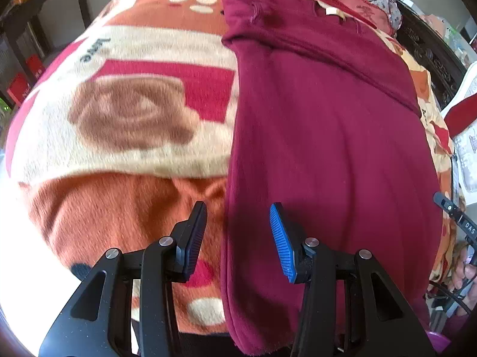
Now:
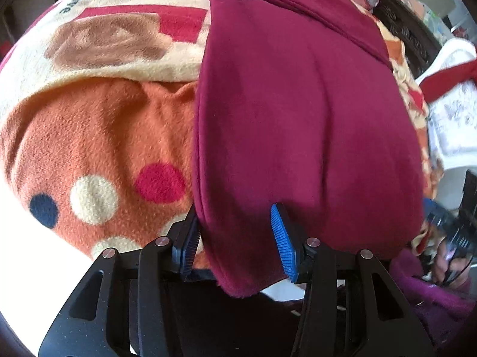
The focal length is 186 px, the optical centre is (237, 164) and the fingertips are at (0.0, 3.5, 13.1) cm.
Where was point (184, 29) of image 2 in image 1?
[211, 103]
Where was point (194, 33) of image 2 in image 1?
[222, 109]
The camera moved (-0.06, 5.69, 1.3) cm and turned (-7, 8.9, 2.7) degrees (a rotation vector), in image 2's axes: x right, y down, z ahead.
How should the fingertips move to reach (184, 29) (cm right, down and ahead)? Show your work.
In image 1: (211, 103)
Lens distortion: too large to triangulate
Depth by eye ~ 14.3 cm
Right of the camera ~ -5.2 cm
Down from the camera ~ -13.3 cm
Offset = (right, down, depth) - fingertips = (-5.2, -13.3, 14.3) - (0.0, 3.5, 13.1) = (-5.2, -16.8, 1.2) cm
Between the fingers? no
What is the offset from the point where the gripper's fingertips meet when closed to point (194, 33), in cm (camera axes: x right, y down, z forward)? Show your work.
In image 1: (222, 109)
Lens distortion: too large to triangulate
Depth by eye ~ 14.5 cm
Right of the camera ~ -4.1 cm
Down from the camera ~ -12.7 cm
Offset = (right, down, depth) - fingertips = (-4.1, -12.7, 14.5) - (0.0, 3.5, 13.1) = (-4.1, -16.2, 1.4) cm
Between the fingers? no
